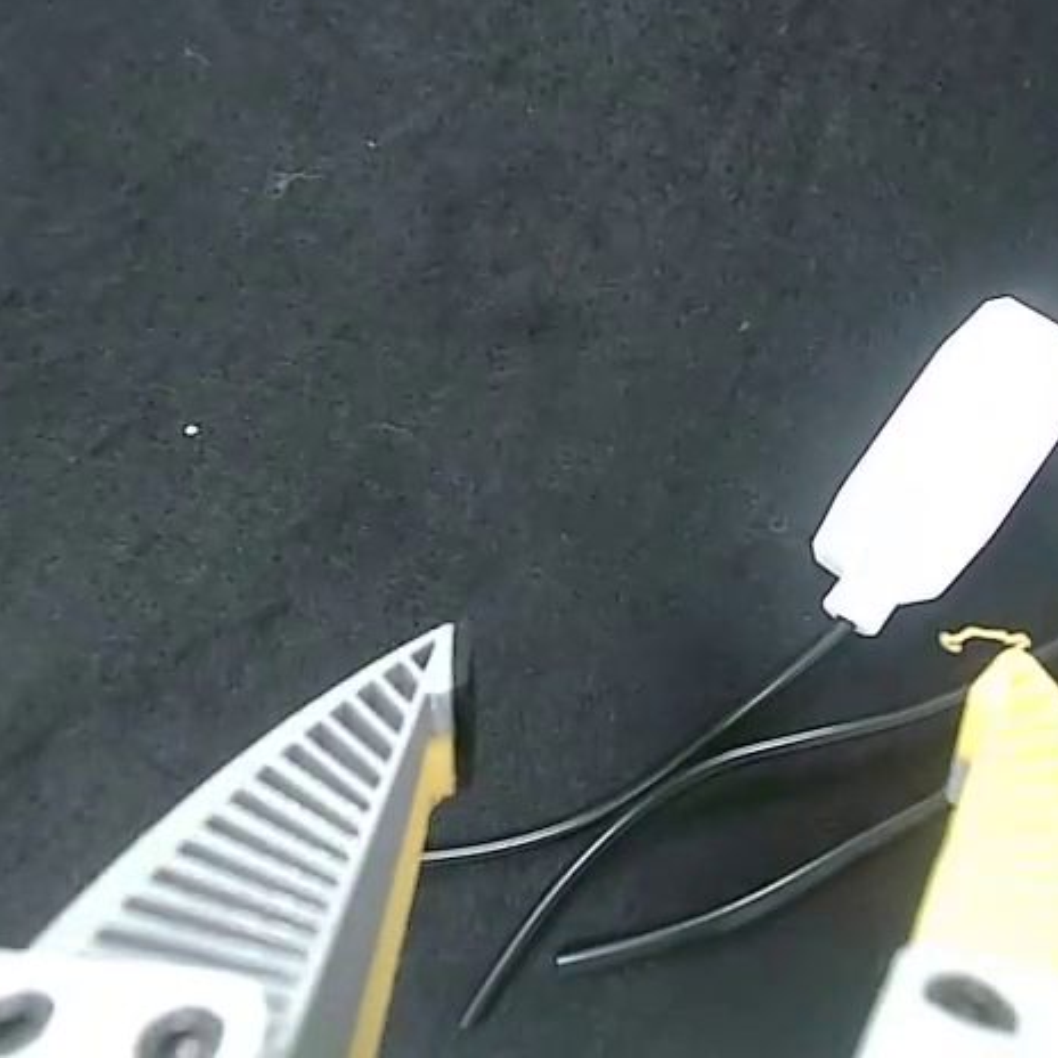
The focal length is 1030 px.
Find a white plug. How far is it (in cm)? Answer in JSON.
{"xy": [1004, 386], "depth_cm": 16.6}
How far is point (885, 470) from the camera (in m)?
0.17
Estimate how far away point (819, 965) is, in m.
0.18
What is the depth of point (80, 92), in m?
0.20
